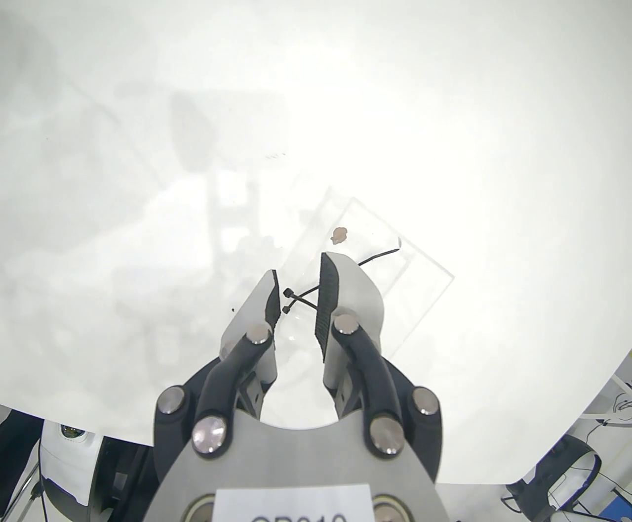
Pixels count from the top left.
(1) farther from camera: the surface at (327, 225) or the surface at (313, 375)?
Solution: The surface at (313, 375) is deeper.
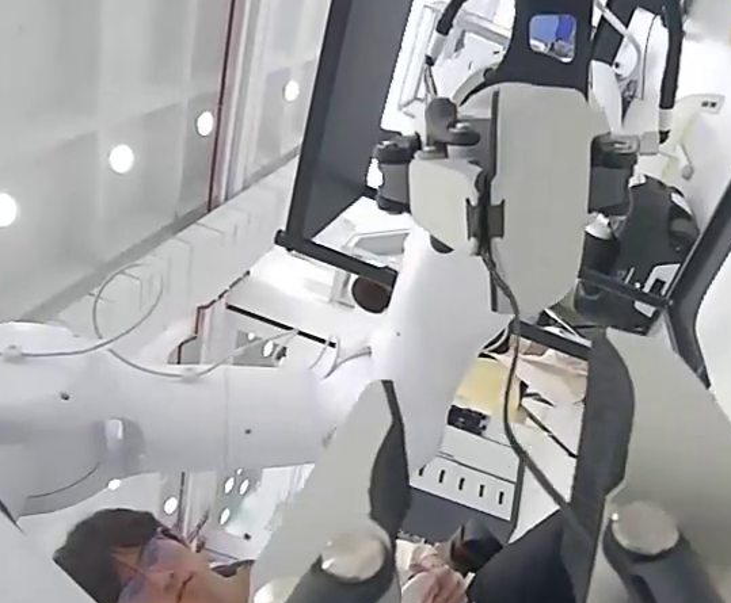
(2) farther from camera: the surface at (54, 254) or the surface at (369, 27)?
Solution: The surface at (54, 254) is deeper.
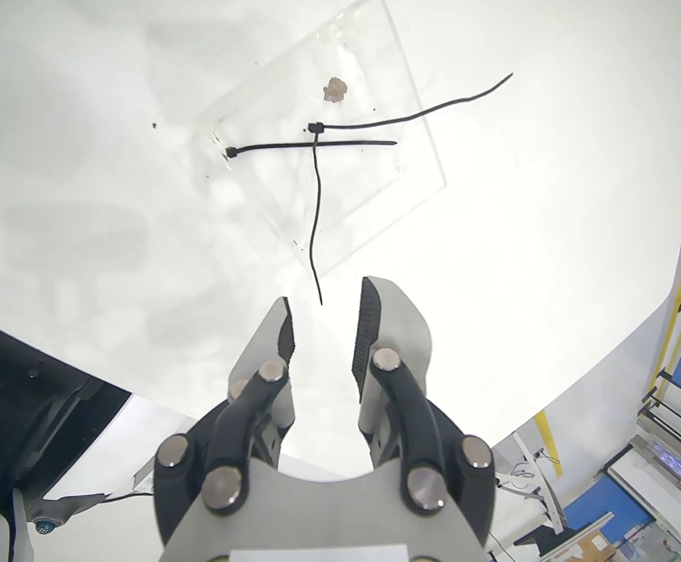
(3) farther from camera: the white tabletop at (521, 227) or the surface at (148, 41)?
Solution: The white tabletop at (521, 227) is deeper.
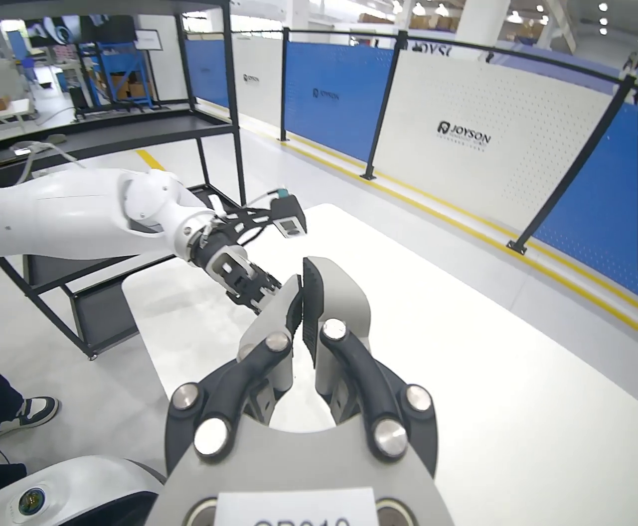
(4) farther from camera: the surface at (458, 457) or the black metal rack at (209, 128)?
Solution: The black metal rack at (209, 128) is deeper.
